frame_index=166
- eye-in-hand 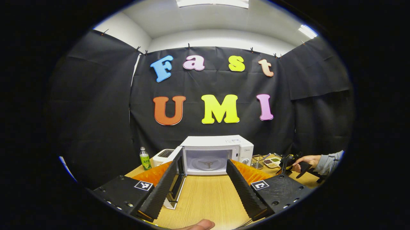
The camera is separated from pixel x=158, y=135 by 857 millimeters.
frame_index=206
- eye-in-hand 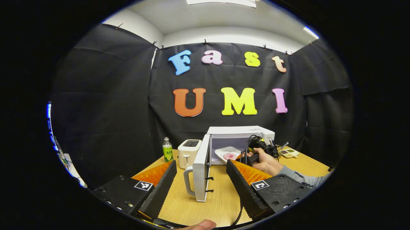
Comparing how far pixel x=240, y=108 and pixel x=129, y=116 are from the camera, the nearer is pixel x=129, y=116.
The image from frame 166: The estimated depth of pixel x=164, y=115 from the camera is 875 millimeters.
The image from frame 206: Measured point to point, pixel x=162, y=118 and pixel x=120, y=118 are 410 millimeters apart.
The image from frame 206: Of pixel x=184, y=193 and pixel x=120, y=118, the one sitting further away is pixel x=120, y=118.
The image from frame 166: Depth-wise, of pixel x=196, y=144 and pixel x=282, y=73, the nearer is pixel x=196, y=144.
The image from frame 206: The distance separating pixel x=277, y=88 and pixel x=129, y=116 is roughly 1448 millimeters.
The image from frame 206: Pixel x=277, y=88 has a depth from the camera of 836 millimeters.
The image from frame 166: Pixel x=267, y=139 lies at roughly 867 millimeters from the camera.
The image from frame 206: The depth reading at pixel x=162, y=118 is 925 millimeters.
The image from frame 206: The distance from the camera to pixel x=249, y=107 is 886 millimeters.
